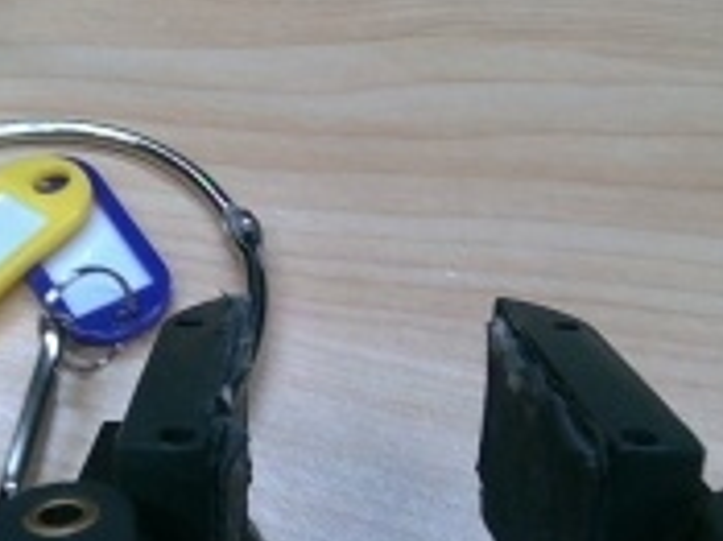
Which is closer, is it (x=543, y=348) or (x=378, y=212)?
(x=543, y=348)

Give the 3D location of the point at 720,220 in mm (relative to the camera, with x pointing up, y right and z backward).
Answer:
(9, 67, -175)

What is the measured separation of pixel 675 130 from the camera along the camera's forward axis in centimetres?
19.1

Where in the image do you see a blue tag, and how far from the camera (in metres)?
(92,270), 0.149 metres

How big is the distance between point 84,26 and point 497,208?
0.327 feet

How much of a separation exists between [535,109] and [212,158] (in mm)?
67

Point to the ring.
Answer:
[22,154]

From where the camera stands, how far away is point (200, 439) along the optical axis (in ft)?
0.24

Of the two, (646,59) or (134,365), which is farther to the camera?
(646,59)

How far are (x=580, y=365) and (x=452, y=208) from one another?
0.290 ft

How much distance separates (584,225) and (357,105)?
0.171ft

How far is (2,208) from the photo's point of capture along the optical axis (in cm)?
15.7

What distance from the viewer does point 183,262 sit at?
15.9 centimetres

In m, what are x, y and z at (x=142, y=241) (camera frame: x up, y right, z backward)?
(0.005, -0.038, -0.156)

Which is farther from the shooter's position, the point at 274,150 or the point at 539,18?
the point at 539,18

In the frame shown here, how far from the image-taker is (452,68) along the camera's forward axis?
0.650 ft

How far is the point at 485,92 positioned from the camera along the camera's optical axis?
0.636ft

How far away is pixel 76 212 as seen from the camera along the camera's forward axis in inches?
6.16

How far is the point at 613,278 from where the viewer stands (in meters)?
0.16
